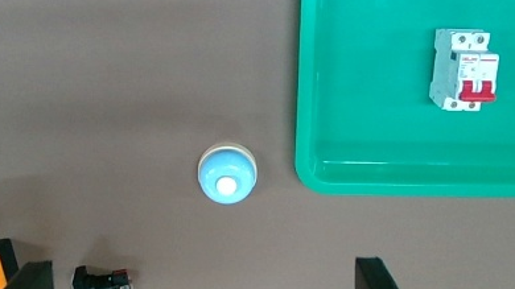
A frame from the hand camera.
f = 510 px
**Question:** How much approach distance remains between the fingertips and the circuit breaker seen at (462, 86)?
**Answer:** Around 306 millimetres to go.

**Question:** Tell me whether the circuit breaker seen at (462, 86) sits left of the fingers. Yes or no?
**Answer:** No

